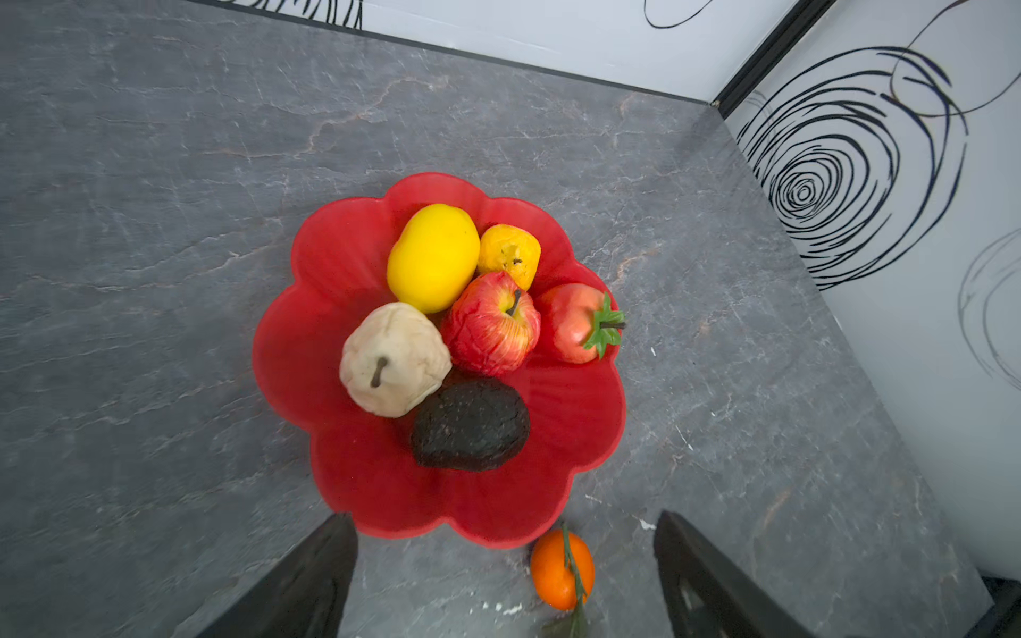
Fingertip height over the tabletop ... 173 mm
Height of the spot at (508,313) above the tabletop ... 67 mm
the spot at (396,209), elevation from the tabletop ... 44 mm
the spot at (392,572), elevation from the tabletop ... 0 mm
